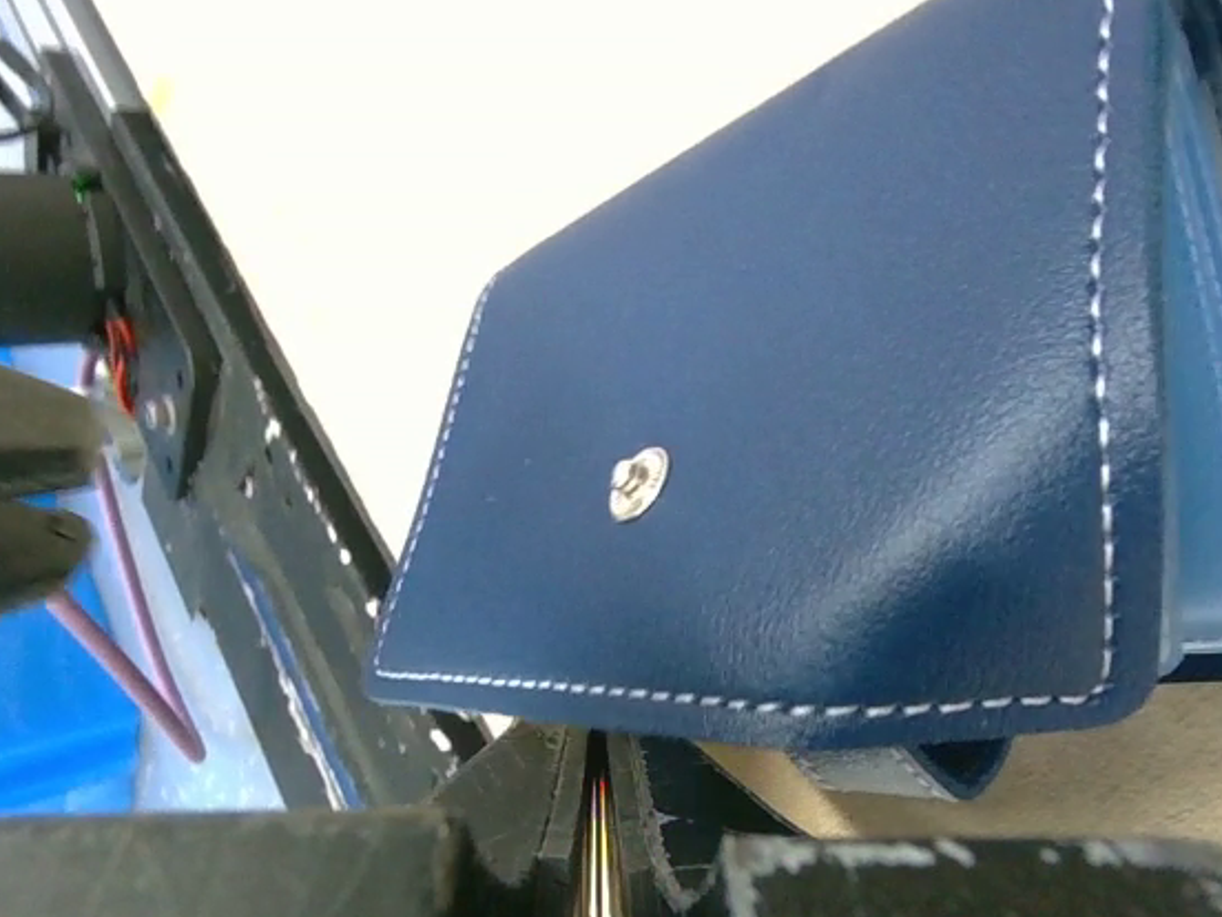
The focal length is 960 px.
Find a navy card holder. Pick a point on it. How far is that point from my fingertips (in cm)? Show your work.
Where the fingertips would meet: pixel (601, 687), depth ≈ 14.8 cm
Navy card holder: pixel (910, 457), depth ≈ 7.6 cm
Forward = object depth - fingertip depth = 7.6 - 14.8 = -7.2 cm
Right of the fingertips ≈ 2.6 cm
Down from the fingertips ≈ -3.1 cm
Distance = √(forward² + right² + down²) = √((-7.2)² + 2.6² + (-3.1)²) = 8.3 cm
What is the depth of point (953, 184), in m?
0.083
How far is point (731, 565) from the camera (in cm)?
8.6
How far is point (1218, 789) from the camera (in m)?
0.099
